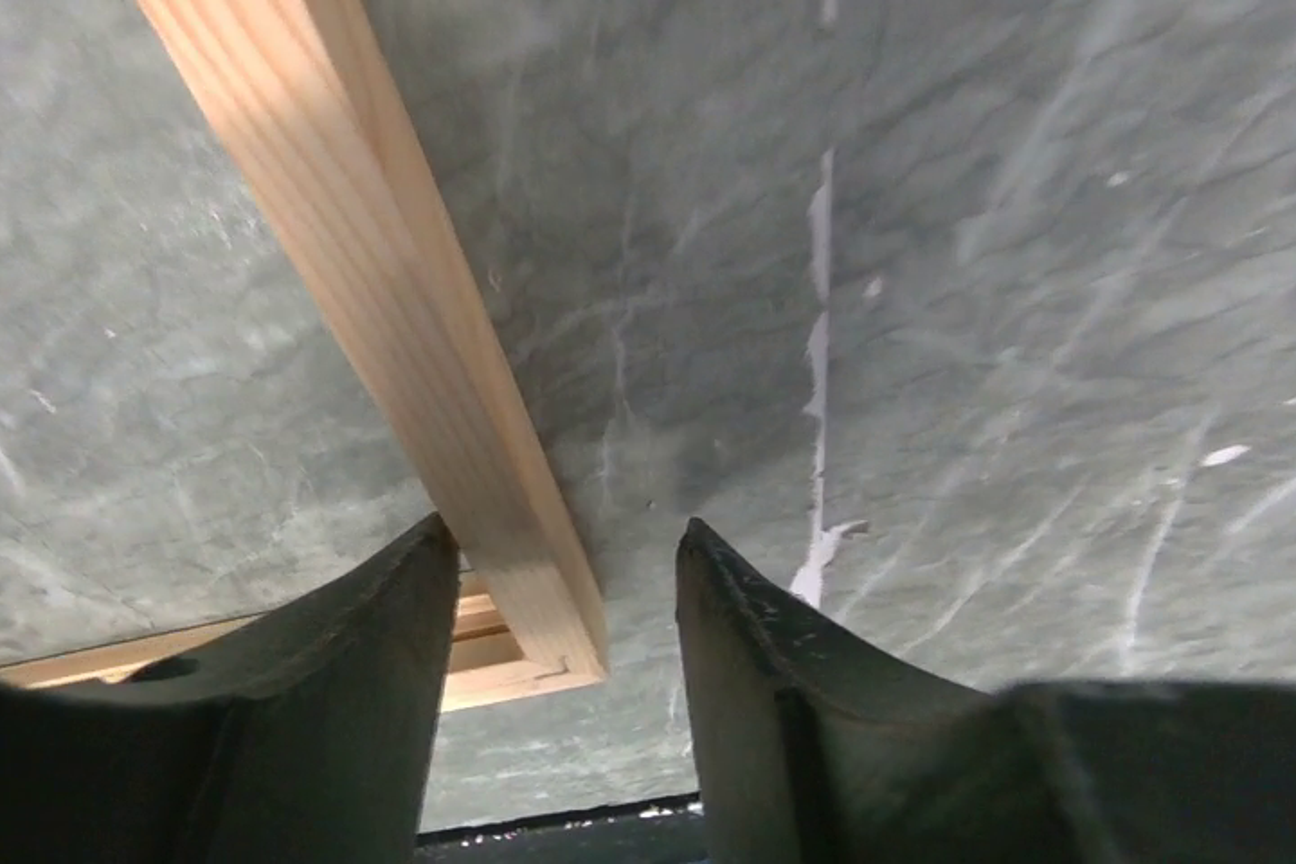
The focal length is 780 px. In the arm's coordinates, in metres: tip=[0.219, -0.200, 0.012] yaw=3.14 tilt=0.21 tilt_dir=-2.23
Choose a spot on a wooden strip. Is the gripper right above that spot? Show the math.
Wooden strip: at (279, 63)
Where the gripper would land: (567, 528)
Offset right in the image ≈ -0.029 m
Offset up in the image ≈ 0.088 m
Image right, in the arm's axes = (cos(yaw), sin(yaw)) = (cos(3.14), sin(3.14)) = (-1.000, 0.002)
Image up, in the arm's axes = (-sin(yaw), cos(yaw)) = (-0.002, -1.000)
Move = offset right · image right + offset up · image up = -0.029 · (-1.000, 0.002) + 0.088 · (-0.002, -1.000) = (0.029, -0.088) m
New position = tip + move = (0.219, -0.200) + (0.029, -0.088) = (0.248, -0.288) m
Distance to move = √(0.029² + (-0.088)²) = 0.093 m
Lined up (within 0.02 m)? 0.093 ≥ 0.02, so no
